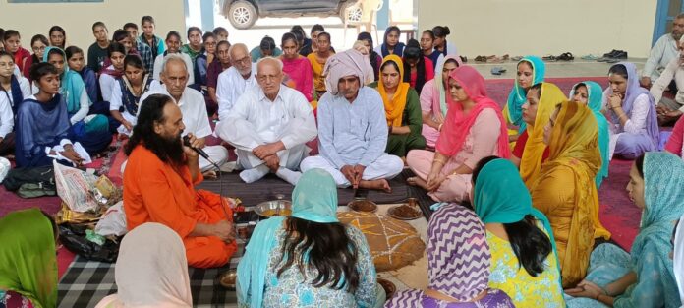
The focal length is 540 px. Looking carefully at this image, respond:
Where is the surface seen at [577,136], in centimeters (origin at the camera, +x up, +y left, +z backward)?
(9, -122, -281)

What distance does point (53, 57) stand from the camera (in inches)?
210

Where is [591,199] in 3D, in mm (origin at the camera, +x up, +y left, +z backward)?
(-215, -1184, -2582)

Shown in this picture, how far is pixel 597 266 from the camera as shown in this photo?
2516mm

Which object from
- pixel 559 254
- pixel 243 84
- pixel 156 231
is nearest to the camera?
pixel 156 231

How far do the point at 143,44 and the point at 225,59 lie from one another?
70.1 inches

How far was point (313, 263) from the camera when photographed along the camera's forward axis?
1.76m

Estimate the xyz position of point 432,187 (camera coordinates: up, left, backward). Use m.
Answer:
(-0.24, -0.66, -3.94)

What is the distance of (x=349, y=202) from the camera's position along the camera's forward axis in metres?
3.76

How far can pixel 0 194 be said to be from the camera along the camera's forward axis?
4.01 m

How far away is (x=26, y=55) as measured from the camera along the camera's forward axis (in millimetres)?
7004

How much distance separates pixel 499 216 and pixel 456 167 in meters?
1.99

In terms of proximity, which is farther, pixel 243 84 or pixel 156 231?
pixel 243 84

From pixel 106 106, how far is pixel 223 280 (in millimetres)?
3753

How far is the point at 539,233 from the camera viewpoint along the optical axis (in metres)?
1.91

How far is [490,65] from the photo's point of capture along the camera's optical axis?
426 inches

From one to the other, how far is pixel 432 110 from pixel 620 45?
855 centimetres

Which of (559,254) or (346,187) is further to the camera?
(346,187)

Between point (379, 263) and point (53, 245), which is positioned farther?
point (379, 263)

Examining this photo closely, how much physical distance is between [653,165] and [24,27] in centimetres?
1040

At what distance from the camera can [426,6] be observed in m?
11.2

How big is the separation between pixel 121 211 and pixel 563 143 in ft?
8.02

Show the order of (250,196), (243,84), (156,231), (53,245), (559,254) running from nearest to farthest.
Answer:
(156,231), (53,245), (559,254), (250,196), (243,84)
